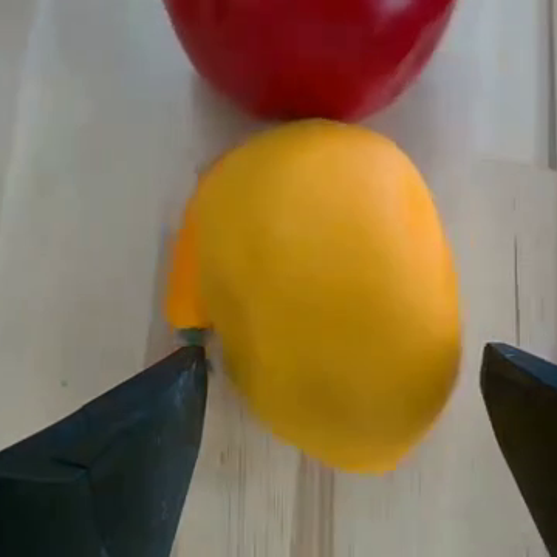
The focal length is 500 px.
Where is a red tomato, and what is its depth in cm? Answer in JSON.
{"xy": [310, 45], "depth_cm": 10.1}
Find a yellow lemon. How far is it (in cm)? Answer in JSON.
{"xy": [325, 294], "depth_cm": 9.9}
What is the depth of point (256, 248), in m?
0.103
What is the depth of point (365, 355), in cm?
9.9
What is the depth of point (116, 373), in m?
0.137
